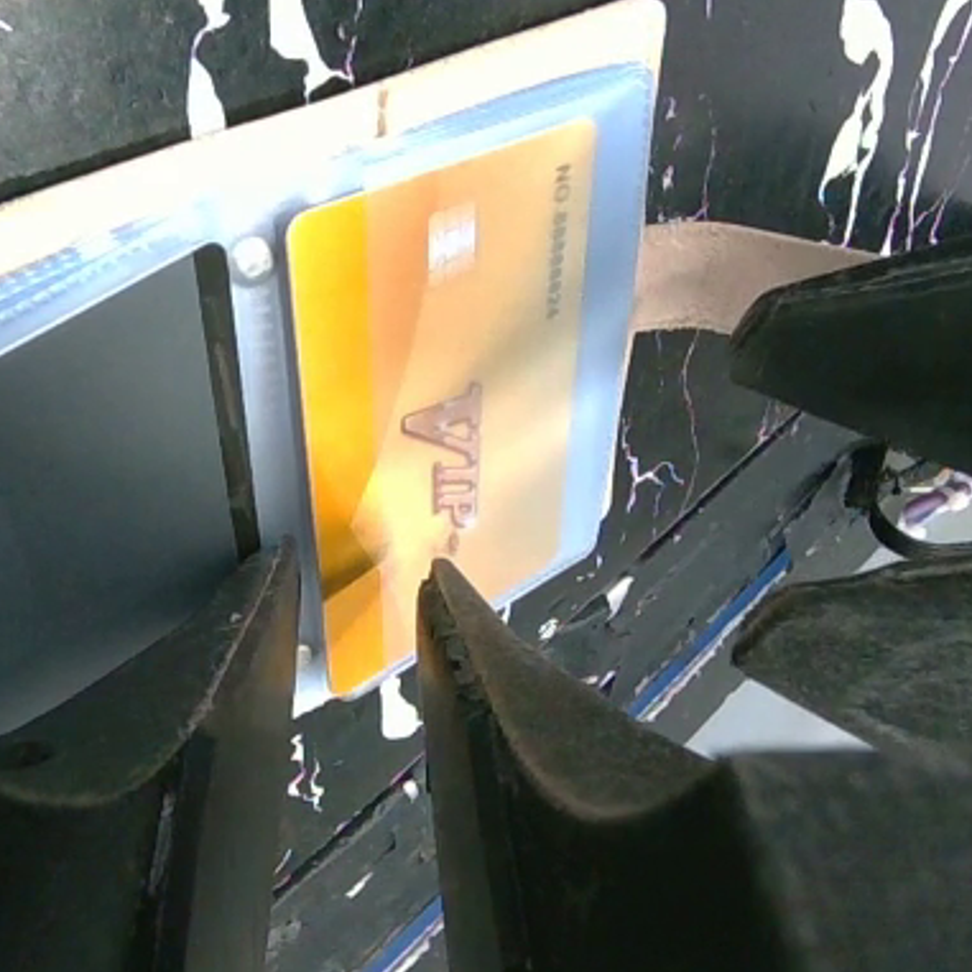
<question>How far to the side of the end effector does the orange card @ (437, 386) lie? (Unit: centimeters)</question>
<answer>1.2 cm right</answer>
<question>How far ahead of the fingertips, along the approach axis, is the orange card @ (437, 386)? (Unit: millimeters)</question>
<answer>20 mm</answer>
